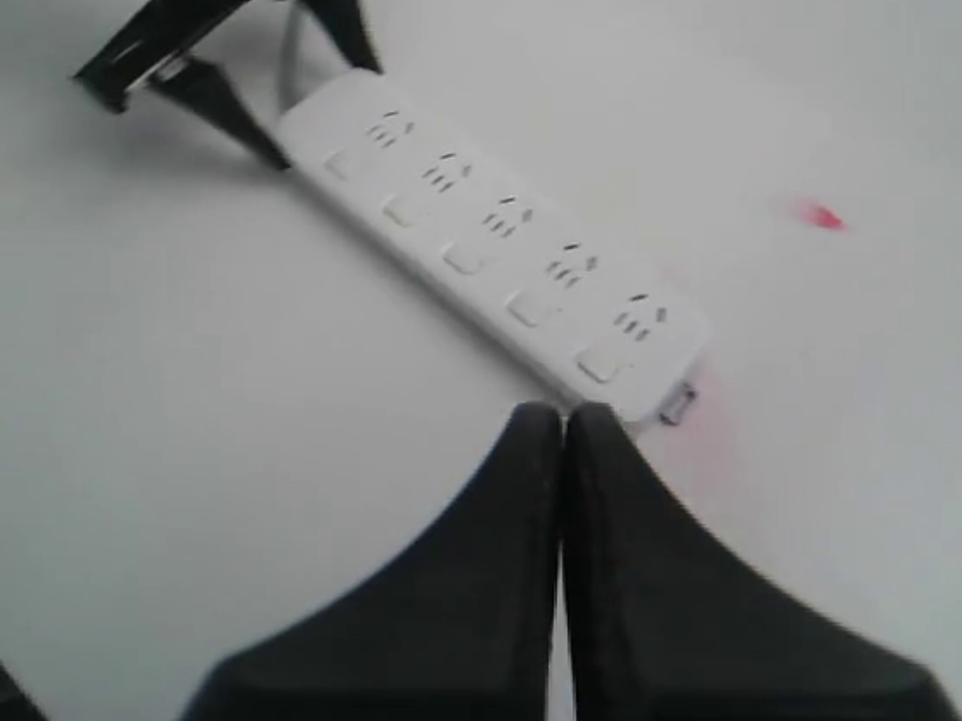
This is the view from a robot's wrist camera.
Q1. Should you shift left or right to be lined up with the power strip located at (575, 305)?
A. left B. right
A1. B. right

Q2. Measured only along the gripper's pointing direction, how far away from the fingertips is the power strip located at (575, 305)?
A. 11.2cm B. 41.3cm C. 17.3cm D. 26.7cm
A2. D. 26.7cm

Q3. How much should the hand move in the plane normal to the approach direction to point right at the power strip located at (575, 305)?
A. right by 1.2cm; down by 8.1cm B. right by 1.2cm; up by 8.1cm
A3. A. right by 1.2cm; down by 8.1cm

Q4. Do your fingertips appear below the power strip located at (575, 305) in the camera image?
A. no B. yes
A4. B. yes

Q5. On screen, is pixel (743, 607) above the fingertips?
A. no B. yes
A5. A. no

